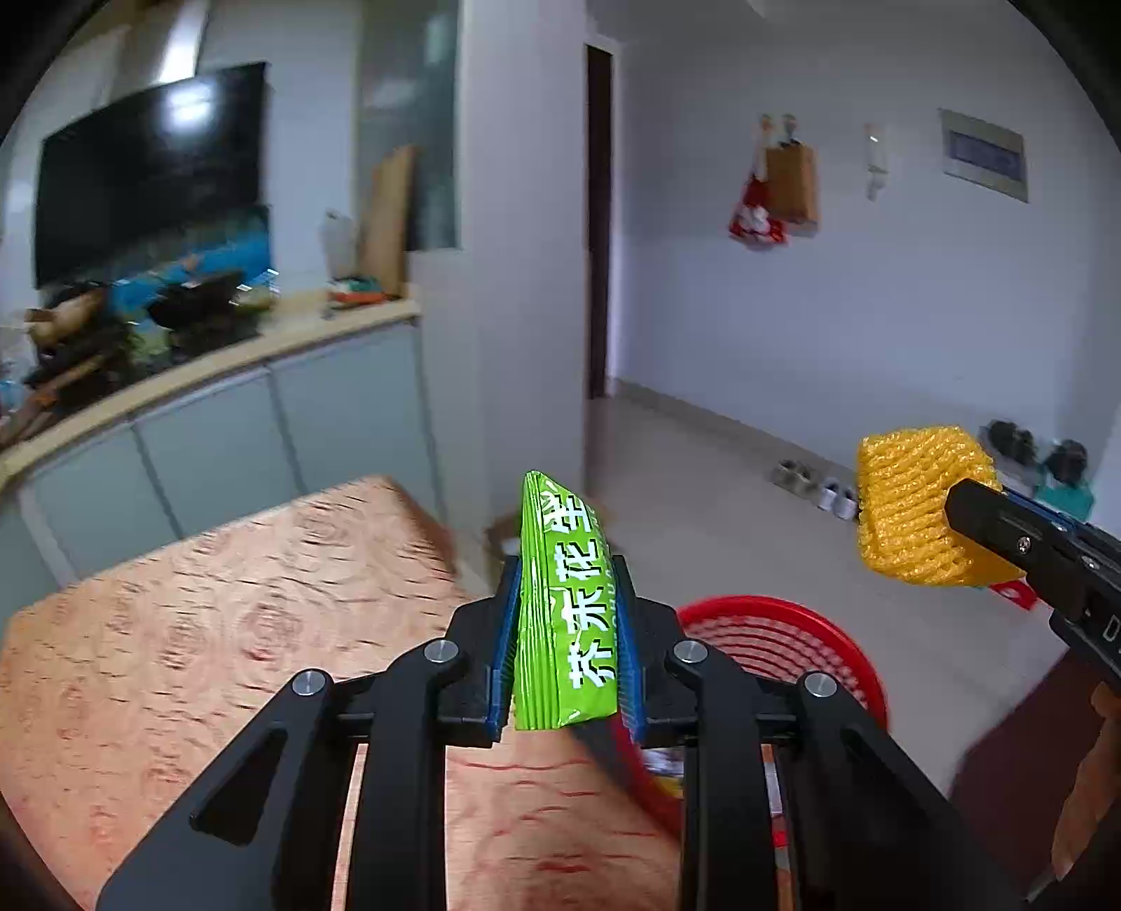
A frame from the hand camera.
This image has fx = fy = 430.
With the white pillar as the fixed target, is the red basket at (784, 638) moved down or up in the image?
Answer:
up
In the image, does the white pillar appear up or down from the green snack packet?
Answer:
up
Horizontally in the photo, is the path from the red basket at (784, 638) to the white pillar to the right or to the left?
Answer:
left
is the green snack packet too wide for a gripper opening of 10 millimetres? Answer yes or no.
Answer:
yes
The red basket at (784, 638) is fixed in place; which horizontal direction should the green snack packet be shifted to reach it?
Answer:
right
